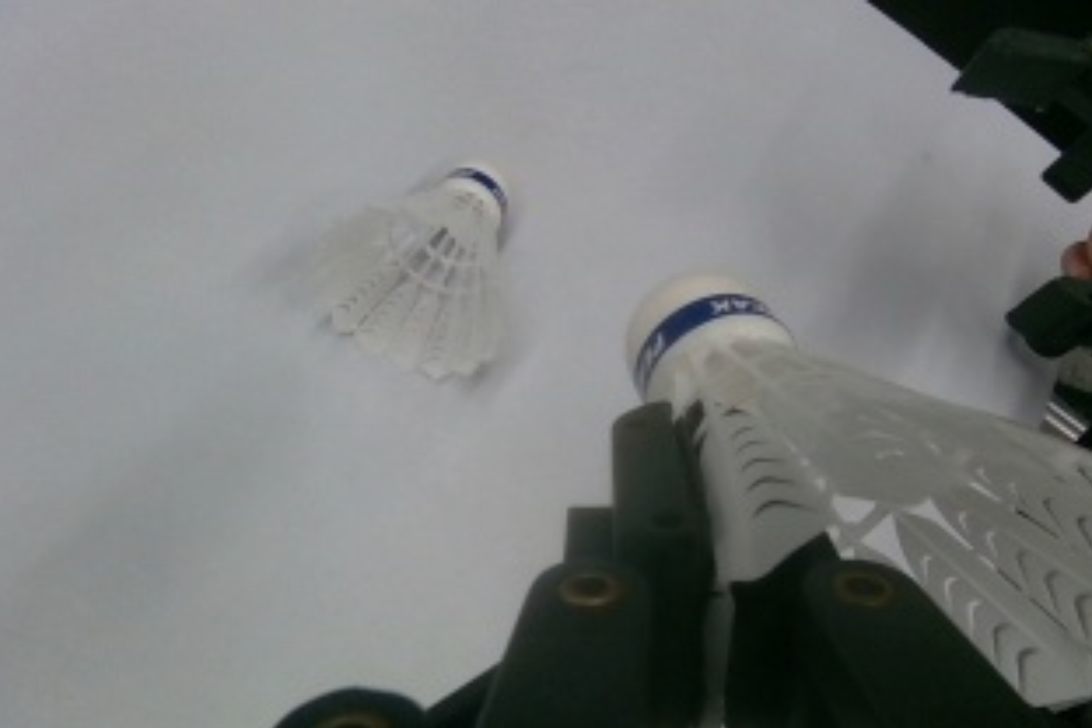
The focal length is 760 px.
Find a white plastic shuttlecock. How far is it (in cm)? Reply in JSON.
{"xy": [411, 253], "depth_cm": 27.6}
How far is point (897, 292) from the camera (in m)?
0.35
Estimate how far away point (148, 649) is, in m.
0.21
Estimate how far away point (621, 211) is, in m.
0.32
